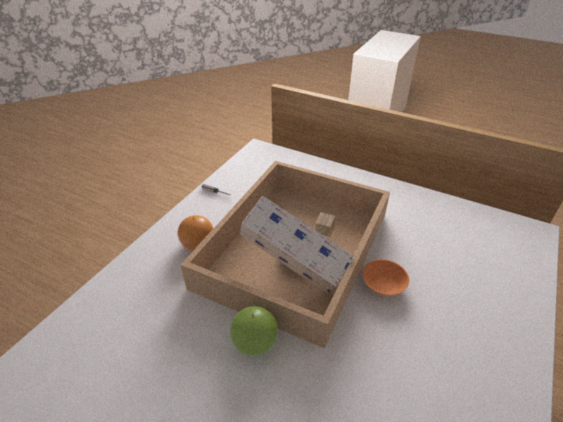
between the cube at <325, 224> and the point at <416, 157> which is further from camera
the point at <416, 157>
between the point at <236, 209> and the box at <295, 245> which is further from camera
the point at <236, 209>
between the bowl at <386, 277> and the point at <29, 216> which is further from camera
the point at <29, 216>
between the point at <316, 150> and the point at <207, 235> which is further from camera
the point at <316, 150>
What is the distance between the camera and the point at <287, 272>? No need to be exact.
0.86m
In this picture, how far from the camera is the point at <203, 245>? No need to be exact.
0.82m
